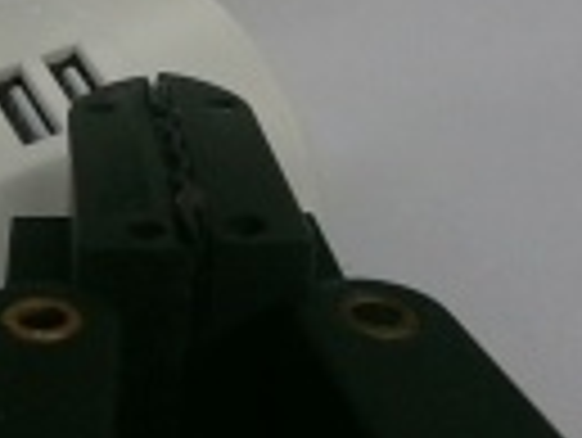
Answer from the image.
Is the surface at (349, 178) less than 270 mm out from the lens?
yes

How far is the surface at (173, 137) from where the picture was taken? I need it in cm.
9.4 cm

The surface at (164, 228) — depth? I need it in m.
0.080 m

